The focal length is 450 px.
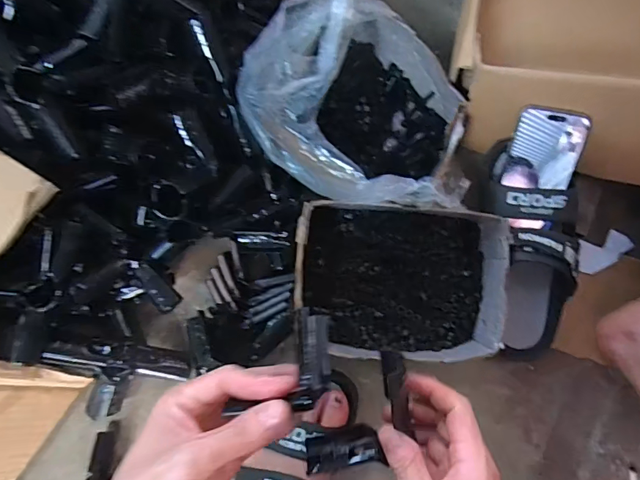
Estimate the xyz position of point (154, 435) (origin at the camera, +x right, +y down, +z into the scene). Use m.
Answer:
(-0.100, 0.121, 0.293)

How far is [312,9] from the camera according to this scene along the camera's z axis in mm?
421

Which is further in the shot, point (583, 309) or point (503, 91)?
point (583, 309)

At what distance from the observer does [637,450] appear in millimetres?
523

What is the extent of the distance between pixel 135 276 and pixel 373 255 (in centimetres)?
23.4

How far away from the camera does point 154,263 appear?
456 millimetres

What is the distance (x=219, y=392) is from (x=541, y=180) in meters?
0.371

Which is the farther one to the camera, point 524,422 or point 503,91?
point 524,422

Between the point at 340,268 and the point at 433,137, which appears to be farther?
the point at 433,137

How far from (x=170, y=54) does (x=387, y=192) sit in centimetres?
23.4

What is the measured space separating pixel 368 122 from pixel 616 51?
309mm

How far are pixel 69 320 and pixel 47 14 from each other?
0.267 meters

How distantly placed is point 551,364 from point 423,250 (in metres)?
0.225

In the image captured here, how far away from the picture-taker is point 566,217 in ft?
1.507

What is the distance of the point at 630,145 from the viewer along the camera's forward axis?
0.446 metres

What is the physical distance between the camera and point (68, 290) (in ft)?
1.381

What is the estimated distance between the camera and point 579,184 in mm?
491

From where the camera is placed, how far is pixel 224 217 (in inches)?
18.27

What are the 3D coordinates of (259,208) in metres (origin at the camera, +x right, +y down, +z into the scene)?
(-0.060, -0.033, 0.477)

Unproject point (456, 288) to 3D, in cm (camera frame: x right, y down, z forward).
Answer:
(15.3, 5.4, 48.3)

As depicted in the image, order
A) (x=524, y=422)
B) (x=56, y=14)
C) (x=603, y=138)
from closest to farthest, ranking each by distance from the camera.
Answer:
1. (x=56, y=14)
2. (x=603, y=138)
3. (x=524, y=422)

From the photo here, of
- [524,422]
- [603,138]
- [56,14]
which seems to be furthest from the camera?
[524,422]

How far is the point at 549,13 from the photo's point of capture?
1.674 feet
